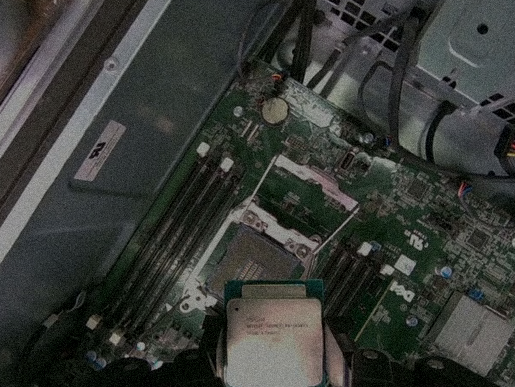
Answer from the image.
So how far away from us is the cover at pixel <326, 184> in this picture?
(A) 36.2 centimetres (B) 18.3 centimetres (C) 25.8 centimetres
C
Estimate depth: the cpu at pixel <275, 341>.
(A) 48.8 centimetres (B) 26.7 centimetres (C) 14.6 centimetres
C
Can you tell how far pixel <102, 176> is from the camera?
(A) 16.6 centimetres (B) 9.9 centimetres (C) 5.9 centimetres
A
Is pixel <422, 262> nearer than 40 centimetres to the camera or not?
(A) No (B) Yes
B
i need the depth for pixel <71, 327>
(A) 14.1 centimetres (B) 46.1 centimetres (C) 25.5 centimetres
C
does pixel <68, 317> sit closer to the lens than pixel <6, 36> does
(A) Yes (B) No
A
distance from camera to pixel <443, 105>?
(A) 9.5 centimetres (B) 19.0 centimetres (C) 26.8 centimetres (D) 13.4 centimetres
C
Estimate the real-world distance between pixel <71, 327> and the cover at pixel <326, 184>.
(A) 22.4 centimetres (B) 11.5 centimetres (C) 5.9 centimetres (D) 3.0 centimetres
A
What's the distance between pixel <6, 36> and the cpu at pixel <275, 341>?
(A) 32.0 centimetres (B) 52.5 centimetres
A
